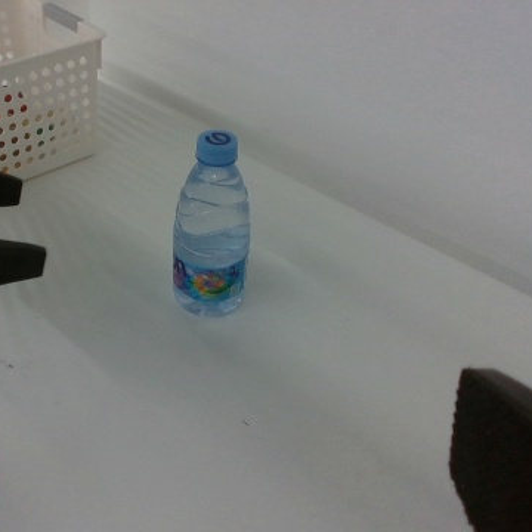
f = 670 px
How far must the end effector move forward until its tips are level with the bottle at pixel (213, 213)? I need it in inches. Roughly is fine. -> approximately 16 inches
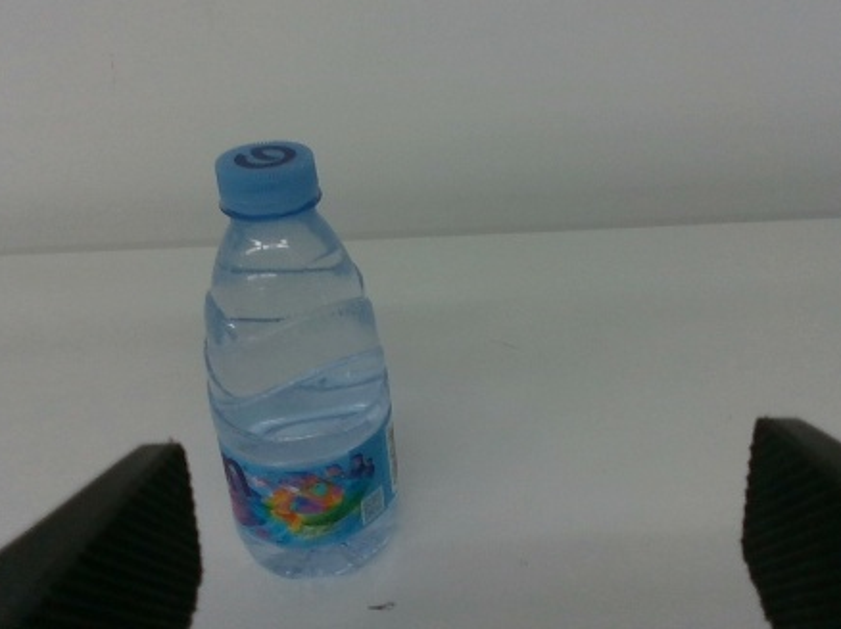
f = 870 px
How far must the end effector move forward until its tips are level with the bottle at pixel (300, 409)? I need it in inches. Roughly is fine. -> approximately 6 inches
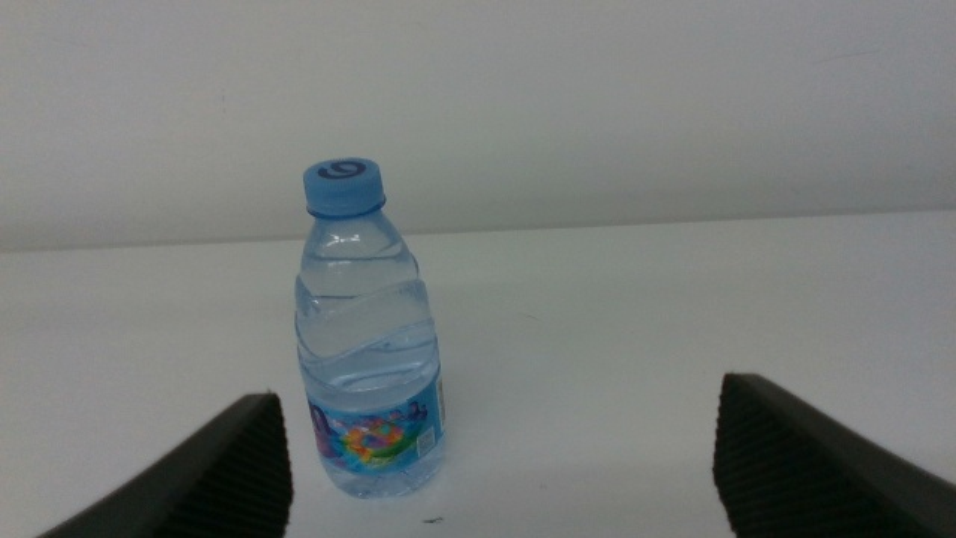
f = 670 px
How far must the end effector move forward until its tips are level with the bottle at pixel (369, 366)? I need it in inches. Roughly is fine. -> approximately 6 inches
